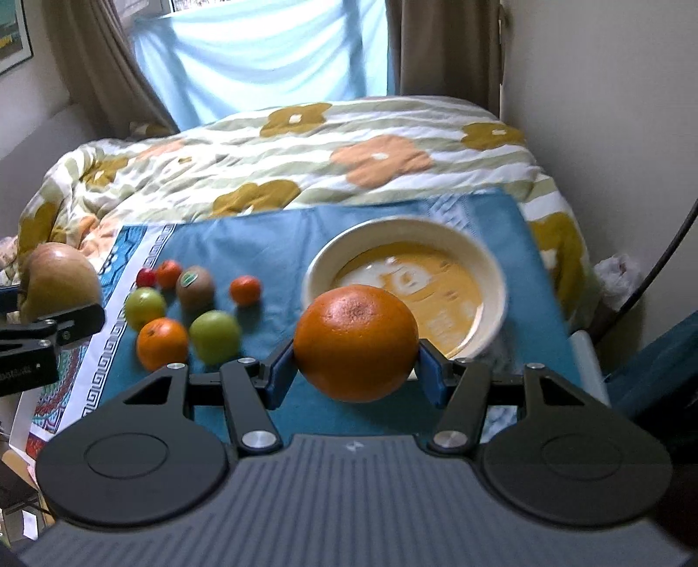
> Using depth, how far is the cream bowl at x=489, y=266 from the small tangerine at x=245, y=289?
about 264 millimeters
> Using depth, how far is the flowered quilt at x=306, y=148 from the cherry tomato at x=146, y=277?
about 745 millimeters
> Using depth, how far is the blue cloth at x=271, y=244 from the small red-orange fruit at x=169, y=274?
about 145 millimeters
